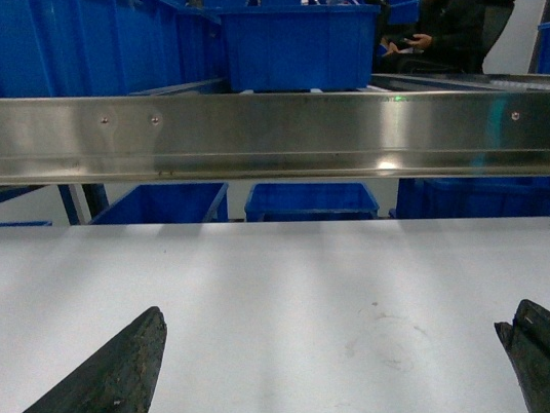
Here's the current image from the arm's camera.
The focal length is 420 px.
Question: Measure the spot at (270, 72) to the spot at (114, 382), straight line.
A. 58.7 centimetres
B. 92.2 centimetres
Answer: B

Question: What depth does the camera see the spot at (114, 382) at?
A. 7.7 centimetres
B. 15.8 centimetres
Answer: A

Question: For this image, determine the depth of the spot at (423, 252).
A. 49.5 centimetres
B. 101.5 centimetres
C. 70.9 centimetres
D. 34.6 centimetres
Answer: A

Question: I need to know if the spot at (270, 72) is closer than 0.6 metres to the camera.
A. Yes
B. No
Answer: B

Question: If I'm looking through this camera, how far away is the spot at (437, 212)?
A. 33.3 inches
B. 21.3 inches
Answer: A

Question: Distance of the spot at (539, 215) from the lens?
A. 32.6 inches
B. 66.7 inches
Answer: A

